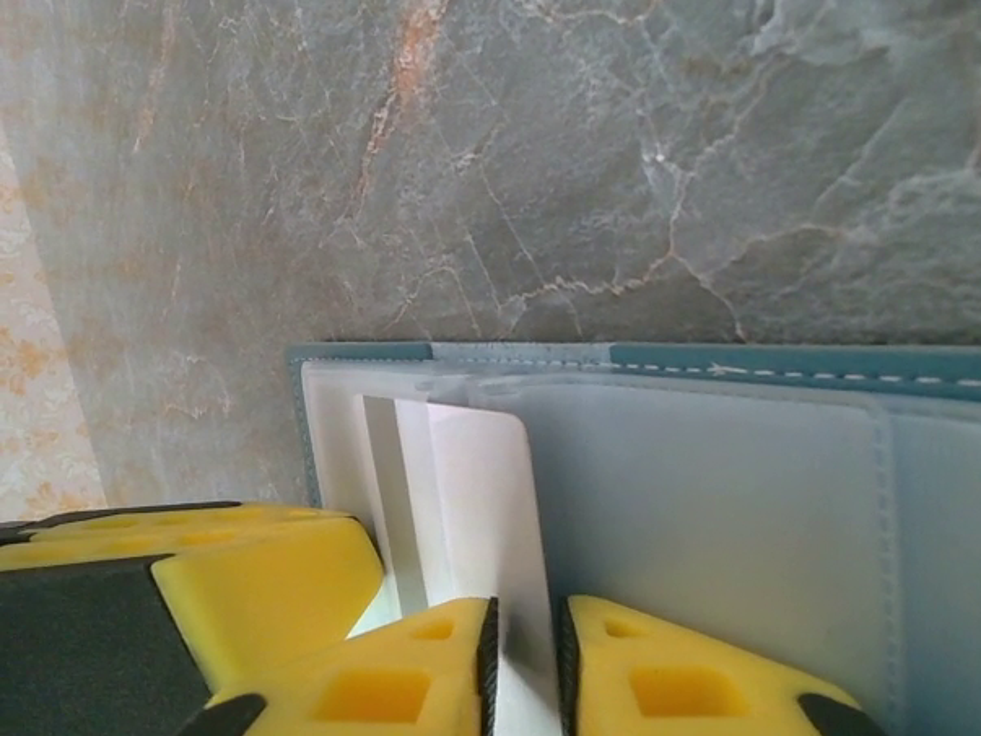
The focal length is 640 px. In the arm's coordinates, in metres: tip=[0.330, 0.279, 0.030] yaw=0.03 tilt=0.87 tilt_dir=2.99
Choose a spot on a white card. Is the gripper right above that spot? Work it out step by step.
White card: at (474, 490)
Where the gripper would land: (530, 624)
Error right in the picture ~ -0.014 m
Error up in the picture ~ 0.016 m
Picture right, in the arm's axes = (cos(yaw), sin(yaw)) = (cos(0.03), sin(0.03)) = (1.000, 0.030)
Picture up, in the arm's axes = (-sin(yaw), cos(yaw)) = (-0.030, 1.000)
Move = error right * picture right + error up * picture up = -0.014 * (1.000, 0.030) + 0.016 * (-0.030, 1.000) = (-0.014, 0.016) m
New position = tip + move = (0.330, 0.279) + (-0.014, 0.016) = (0.316, 0.295) m
Distance to move = sqrt((-0.014)**2 + 0.016**2) = 0.021 m
Lined up (within 0.02 m)? 0.021 >= 0.02, so no
